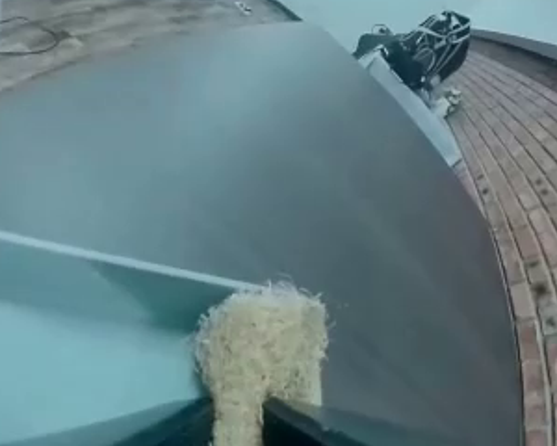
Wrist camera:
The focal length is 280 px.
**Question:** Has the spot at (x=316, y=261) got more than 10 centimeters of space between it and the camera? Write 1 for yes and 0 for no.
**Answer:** 1

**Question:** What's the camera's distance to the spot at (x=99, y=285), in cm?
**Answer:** 8.4 centimeters.

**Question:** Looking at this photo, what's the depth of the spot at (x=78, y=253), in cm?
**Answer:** 7.3 centimeters.

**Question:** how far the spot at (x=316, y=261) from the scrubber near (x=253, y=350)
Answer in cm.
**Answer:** 11.2 centimeters.

